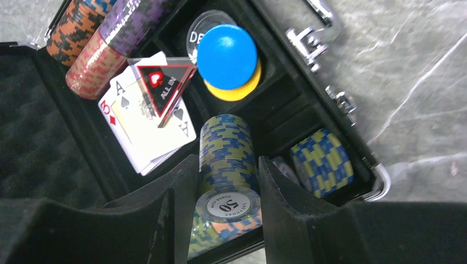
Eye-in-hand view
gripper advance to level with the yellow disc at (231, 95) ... 6.6 cm.
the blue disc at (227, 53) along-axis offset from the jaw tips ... 8.2 cm.
